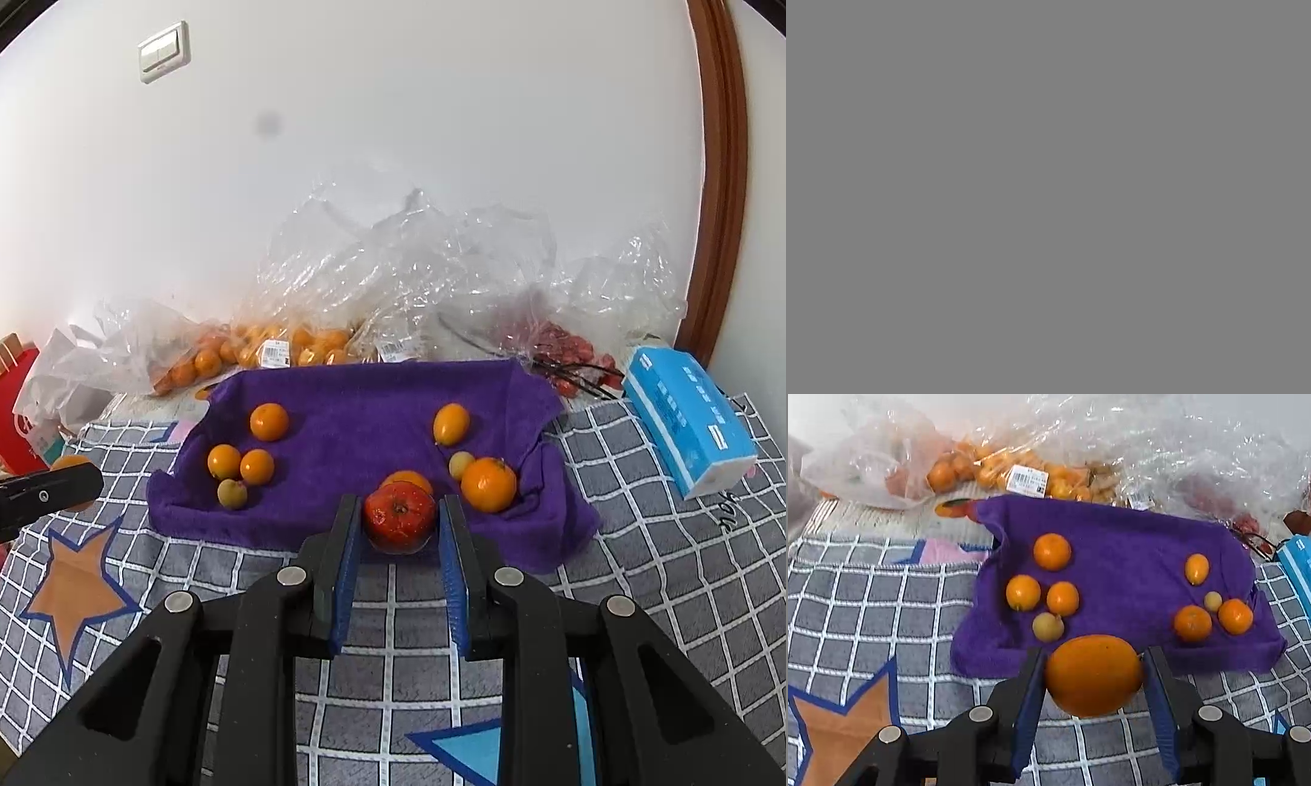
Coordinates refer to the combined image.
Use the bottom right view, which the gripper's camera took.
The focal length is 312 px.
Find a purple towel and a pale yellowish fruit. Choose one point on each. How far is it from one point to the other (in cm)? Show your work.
Purple towel: pixel (1124, 549), depth ≈ 39.6 cm
Pale yellowish fruit: pixel (1047, 627), depth ≈ 27.1 cm
Difference across the image ≈ 11.3 cm
Depth difference = 39.6 - 27.1 = 12.5 cm
Total distance = sqrt(difference across the image^2 + depth difference^2) = sqrt(11.3^2 + 12.5^2) = 16.9 cm
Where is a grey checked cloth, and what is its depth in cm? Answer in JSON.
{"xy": [871, 590], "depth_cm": 26.3}
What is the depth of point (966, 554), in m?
0.326
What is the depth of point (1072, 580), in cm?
34.1
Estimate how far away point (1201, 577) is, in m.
0.376
